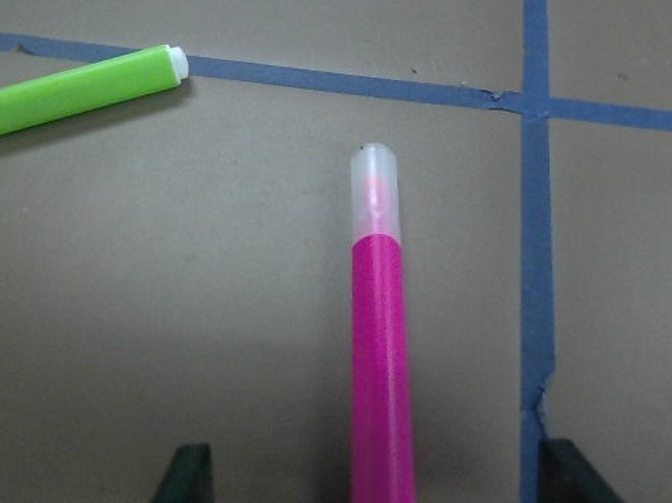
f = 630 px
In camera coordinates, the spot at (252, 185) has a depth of 216 mm.
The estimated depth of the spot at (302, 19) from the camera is 259 mm.
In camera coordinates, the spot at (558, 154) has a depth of 223 mm.
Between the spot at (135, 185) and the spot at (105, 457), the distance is 91 mm.
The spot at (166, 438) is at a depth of 174 mm.
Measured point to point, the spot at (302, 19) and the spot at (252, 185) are 86 mm apart.
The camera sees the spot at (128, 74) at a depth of 226 mm.
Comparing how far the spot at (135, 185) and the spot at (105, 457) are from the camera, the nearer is the spot at (105, 457).
